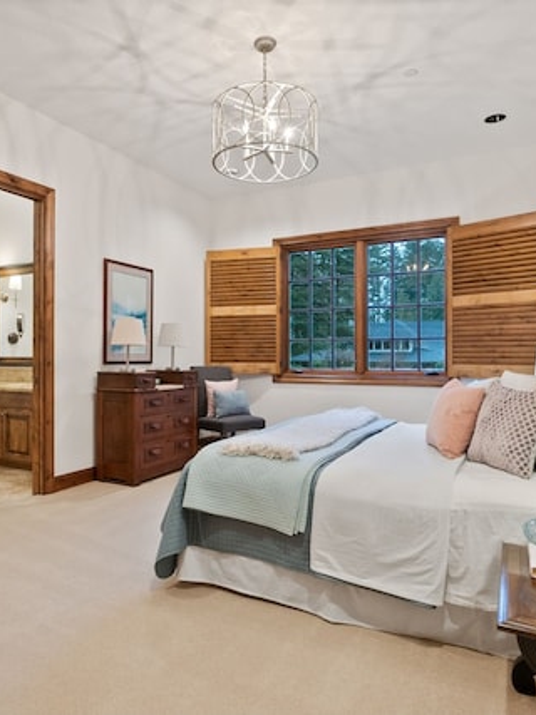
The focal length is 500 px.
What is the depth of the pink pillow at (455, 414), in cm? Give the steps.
Edges: (466, 381), (443, 456)
Actual span ≈ 38.2 cm
Span in the image = √((466 - 443)² + (456 - 381)²) = 78 px
Depth = focal length × actual span / span in the image = 500 × 38.2 / 78 = 244.9 cm
